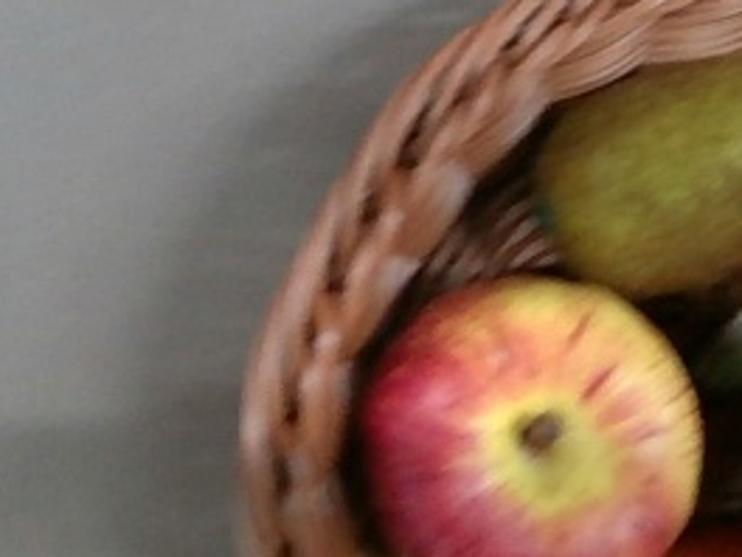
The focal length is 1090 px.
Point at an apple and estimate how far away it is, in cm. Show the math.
Pixel: (529, 417)
Endpoints: (372, 483), (696, 402)
Apparent size = √((696 - 372)² + (483 - 402)²) = 334 px
Physical size ≈ 6.7 cm
Distance = focal length · physical size / apparent size = 1090 · 6.7 / 334 = 21.9 cm
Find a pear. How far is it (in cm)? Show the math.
Pixel: (687, 173)
Endpoints: (682, 64), (713, 287)
Apparent size = √((713 - 682)² + (287 - 64)²) = 225 px
Physical size ≈ 4.8 cm
Distance = focal length · physical size / apparent size = 1090 · 4.8 / 225 = 23.3 cm
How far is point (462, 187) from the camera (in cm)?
23.7
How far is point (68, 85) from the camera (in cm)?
27.3
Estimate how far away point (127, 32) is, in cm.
27.3
